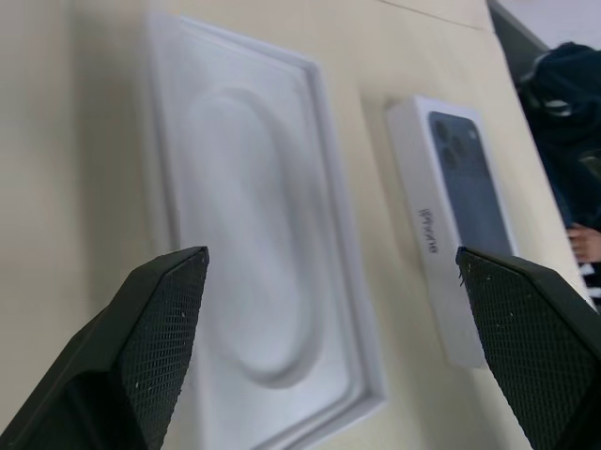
Given 30 centimetres, is the insert near (254,235) nearer the camera than that?
=> Yep
Measure how far the point at (109,74) and the insert near (254,235) are from each other. (Unit: centimetres) A rough figure will do. Don't use digits.
=> Eight centimetres
So how far away from us is the point at (296,298) in this picture? (Unit: centimetres) A rough figure will do. Don't use digits.
=> Sixteen centimetres
